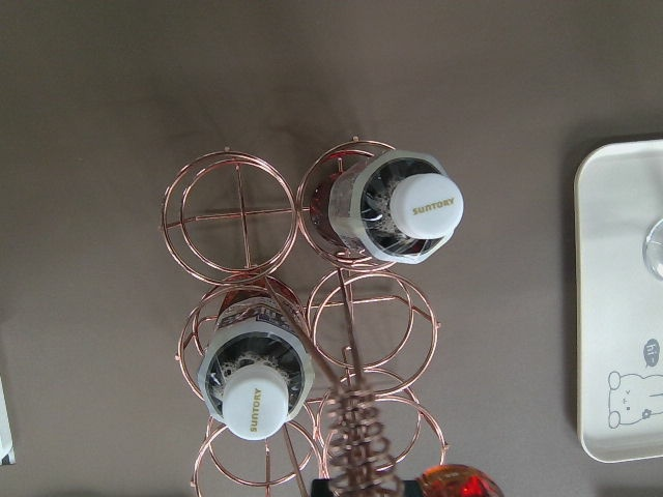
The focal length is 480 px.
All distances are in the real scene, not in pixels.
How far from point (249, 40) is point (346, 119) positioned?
10.4 cm

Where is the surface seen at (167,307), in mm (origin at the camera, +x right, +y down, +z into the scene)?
(-148, 50, 433)

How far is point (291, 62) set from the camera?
409mm

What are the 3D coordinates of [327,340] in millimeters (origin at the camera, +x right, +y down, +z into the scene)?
(-4, 82, 446)

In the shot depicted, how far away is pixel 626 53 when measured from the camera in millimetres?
423

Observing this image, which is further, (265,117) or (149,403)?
(149,403)

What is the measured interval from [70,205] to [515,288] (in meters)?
0.404

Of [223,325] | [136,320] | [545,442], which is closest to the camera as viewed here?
[223,325]

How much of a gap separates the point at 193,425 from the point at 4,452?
0.559 ft

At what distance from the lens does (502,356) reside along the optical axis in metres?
0.457

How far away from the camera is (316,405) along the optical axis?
453 millimetres

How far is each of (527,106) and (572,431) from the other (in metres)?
0.316

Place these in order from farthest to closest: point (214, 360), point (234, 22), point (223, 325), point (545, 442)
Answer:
point (545, 442) > point (234, 22) > point (223, 325) > point (214, 360)

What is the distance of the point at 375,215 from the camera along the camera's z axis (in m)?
0.268

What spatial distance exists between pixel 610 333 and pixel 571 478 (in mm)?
153

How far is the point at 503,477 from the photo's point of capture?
476mm

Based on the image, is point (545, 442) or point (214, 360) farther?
point (545, 442)

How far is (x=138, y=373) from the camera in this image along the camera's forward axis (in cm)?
44.0

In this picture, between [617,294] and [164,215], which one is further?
[617,294]

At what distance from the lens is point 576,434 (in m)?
0.474

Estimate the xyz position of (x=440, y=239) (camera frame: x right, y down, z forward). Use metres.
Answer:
(0.058, -0.006, 0.258)

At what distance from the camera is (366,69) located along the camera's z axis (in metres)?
0.413

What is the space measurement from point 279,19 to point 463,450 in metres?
0.431
